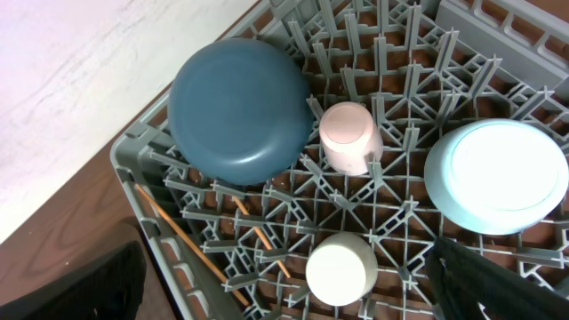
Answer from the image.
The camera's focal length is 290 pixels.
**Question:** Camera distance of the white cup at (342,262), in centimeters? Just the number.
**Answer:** 27.3

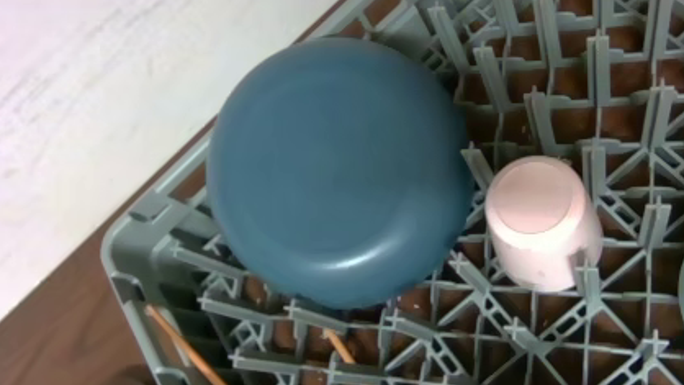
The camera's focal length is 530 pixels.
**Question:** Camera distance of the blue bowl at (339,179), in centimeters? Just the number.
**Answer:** 35.2

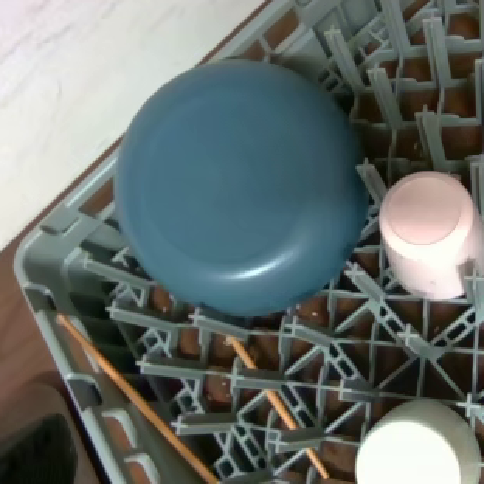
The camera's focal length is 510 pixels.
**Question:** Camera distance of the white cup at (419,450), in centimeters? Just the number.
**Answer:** 27.3

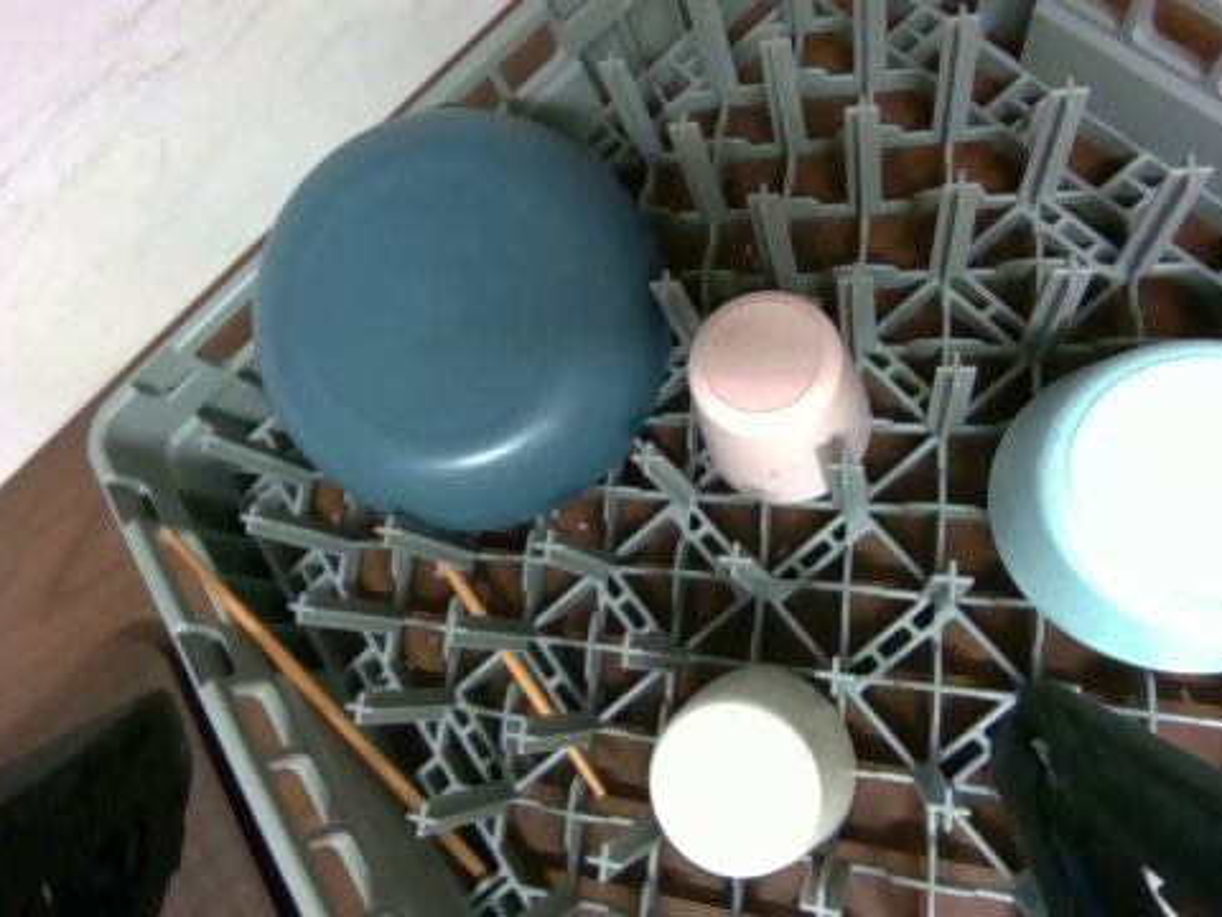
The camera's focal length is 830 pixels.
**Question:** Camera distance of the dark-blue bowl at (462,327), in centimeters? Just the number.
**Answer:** 35.1

